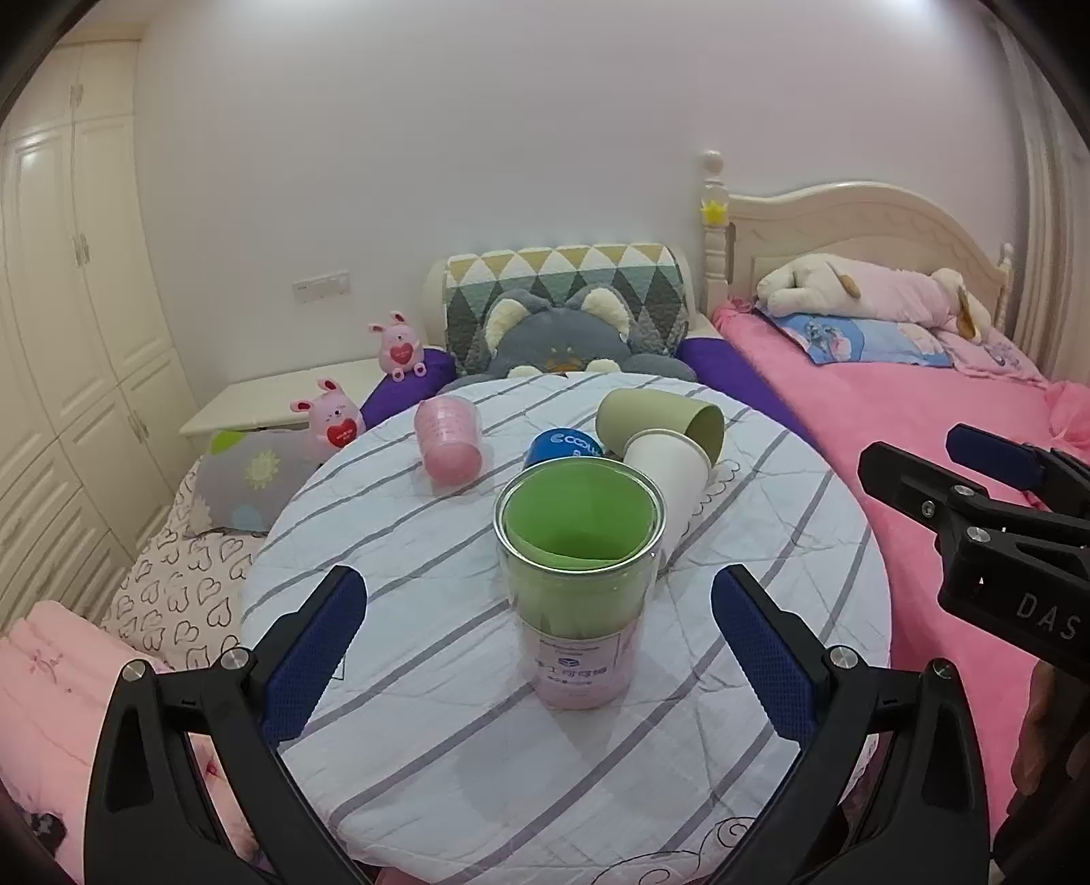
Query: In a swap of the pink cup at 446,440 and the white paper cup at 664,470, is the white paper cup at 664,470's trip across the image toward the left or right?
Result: left
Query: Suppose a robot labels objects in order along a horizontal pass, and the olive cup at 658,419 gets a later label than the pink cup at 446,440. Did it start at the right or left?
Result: left
